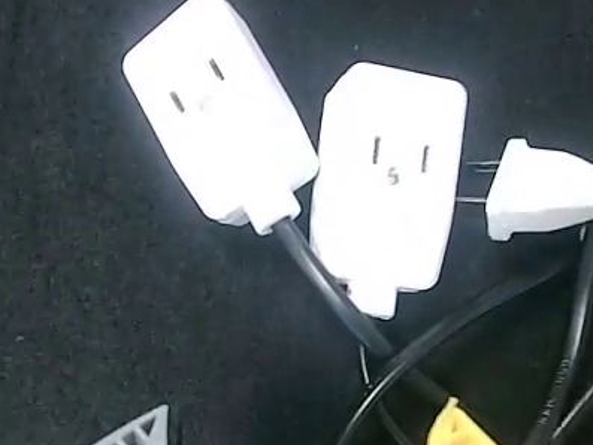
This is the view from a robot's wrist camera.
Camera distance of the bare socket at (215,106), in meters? That's 0.157 m.
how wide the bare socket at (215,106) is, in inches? 1.2 in, roughly.
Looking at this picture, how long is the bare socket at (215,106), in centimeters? I'd guess 5.4 cm.
